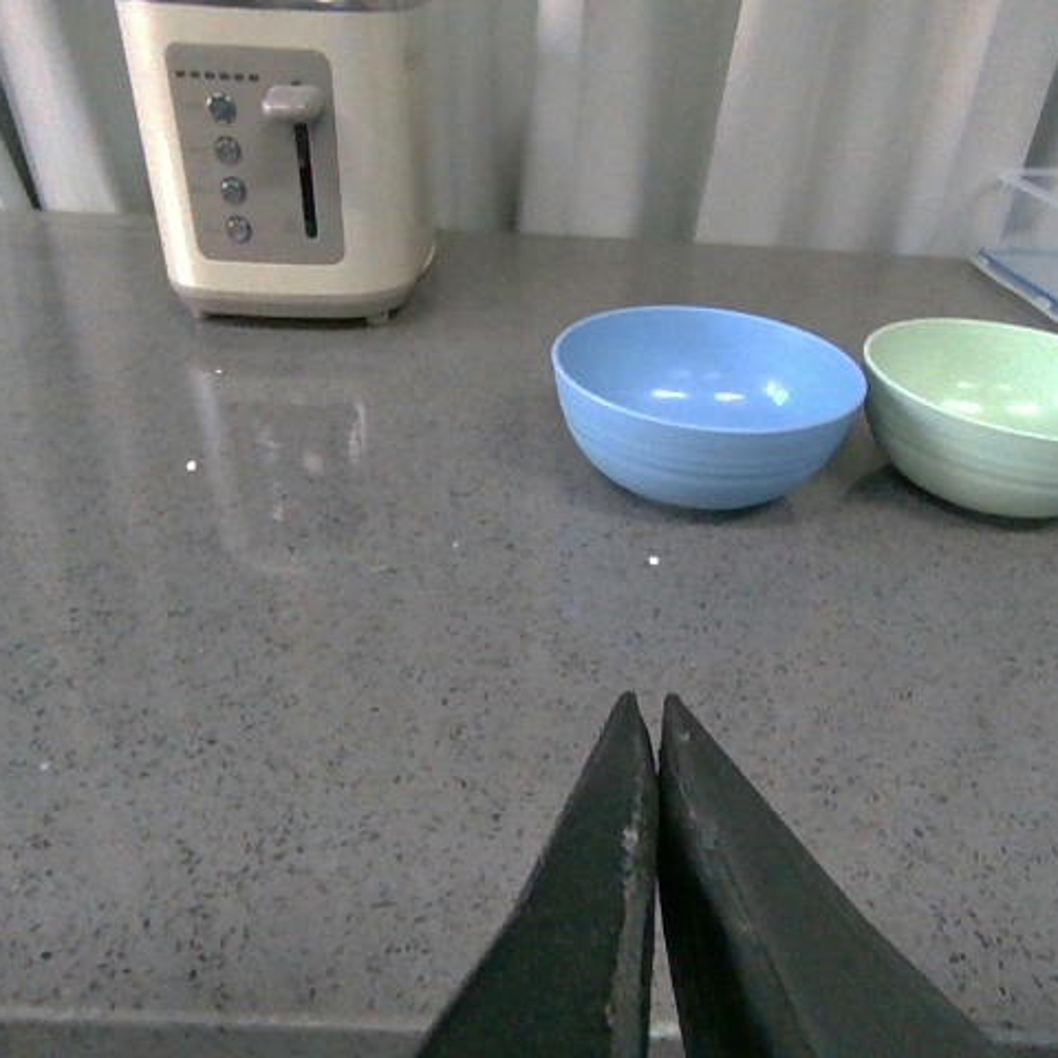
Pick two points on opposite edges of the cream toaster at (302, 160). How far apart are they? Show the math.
Physical size ≈ 16.0 cm
Opposite edges: (146, 160), (428, 160)
Size in the image = 428 - 146 = 282 px
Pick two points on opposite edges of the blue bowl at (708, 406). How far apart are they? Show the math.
Physical size ≈ 11.8 cm
Opposite edges: (555, 389), (850, 428)
Size in the image = √((850 - 555)² + (428 - 389)²) = 298 px
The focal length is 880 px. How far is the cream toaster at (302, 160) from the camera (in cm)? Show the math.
Distance = focal length · physical size / size in the image = 880 · 16.0 / 282 = 49.9 cm
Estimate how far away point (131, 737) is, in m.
0.260
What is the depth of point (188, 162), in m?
0.476
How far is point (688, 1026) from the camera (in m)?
0.083
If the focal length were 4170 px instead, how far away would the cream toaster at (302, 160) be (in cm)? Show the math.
Distance = focal length · physical size / size in the image = 4170 · 16.0 / 282 = 236.6 cm
